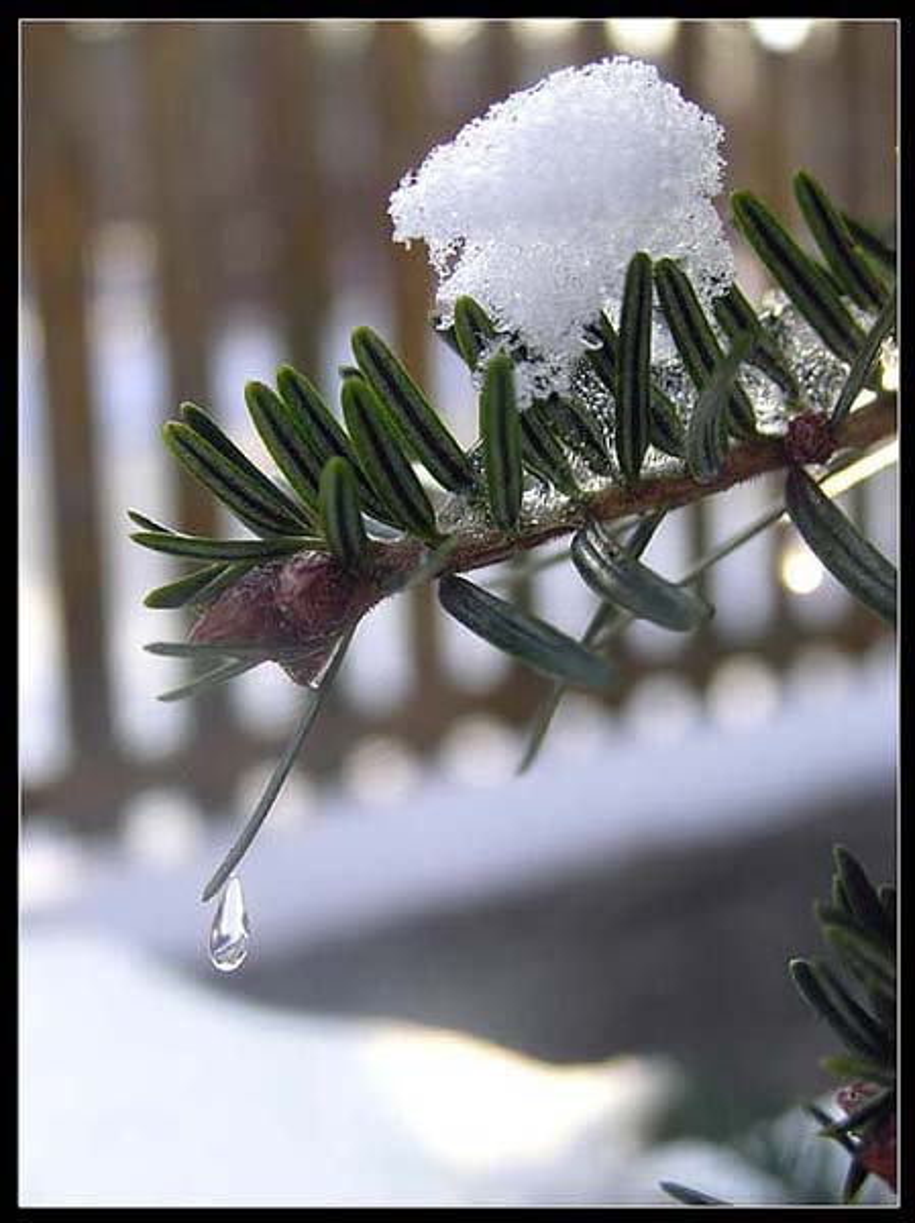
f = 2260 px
What's the clump of snow's width? A rough figure will do. -> 1 inch wide.
Tell me the distance between the camera and the brown twig. A rough figure will do. -> The depth is 8 inches.
